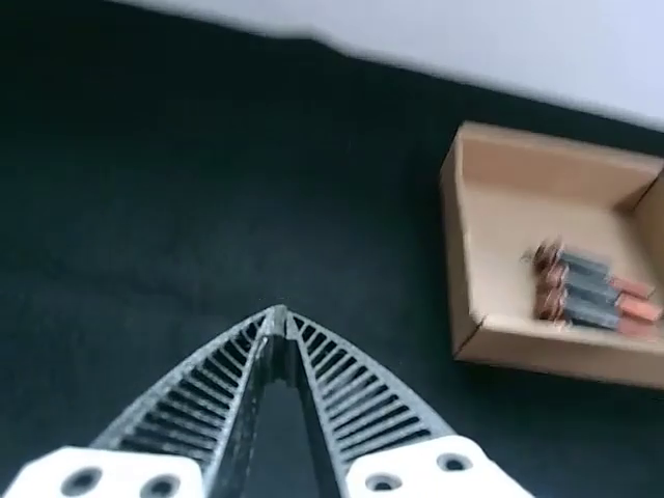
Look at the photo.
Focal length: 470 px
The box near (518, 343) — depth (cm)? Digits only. 23.6
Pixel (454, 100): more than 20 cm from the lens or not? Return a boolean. True
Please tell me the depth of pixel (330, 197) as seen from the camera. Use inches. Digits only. 12.5
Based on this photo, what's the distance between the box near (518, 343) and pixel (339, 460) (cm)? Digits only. 18.4
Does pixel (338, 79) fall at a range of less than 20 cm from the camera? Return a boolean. False
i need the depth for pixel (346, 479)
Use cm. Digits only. 7.4
